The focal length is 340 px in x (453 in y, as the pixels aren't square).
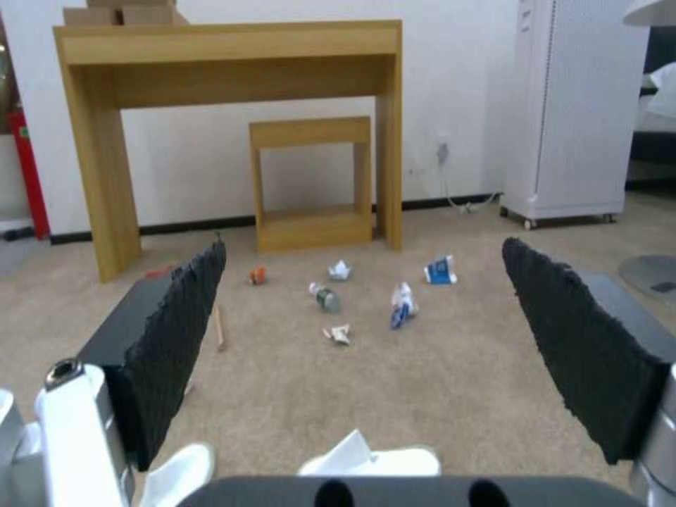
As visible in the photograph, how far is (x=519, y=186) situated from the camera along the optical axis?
186.9 centimetres

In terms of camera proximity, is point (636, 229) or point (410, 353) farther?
point (636, 229)

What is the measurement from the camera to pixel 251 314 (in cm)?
118.8

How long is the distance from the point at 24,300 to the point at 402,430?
1.538m

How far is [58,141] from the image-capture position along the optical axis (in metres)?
1.869

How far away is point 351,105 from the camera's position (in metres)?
2.107

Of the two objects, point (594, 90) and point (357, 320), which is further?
point (594, 90)

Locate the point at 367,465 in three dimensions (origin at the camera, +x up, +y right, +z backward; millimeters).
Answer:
(-294, 54, -624)

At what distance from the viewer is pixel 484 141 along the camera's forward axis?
7.418ft

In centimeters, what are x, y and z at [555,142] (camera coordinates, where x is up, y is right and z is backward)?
(42.5, 110.8, -171.3)

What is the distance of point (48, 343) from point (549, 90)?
2.210 meters

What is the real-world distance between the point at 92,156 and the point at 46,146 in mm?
773

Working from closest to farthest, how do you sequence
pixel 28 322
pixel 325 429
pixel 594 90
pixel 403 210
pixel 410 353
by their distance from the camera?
pixel 325 429 < pixel 410 353 < pixel 28 322 < pixel 594 90 < pixel 403 210

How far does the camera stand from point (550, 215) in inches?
71.03

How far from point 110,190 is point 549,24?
2120 mm

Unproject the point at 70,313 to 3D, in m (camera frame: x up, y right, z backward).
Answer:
(-0.168, -0.997, -1.244)

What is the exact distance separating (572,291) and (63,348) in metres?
1.349

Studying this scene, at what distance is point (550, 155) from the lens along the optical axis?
1726 millimetres

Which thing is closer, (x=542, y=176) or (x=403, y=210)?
(x=542, y=176)

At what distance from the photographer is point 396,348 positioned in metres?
0.987

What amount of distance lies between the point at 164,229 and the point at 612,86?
98.71 inches

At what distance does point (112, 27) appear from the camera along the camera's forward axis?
1.290 m

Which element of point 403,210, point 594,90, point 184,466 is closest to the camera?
point 184,466
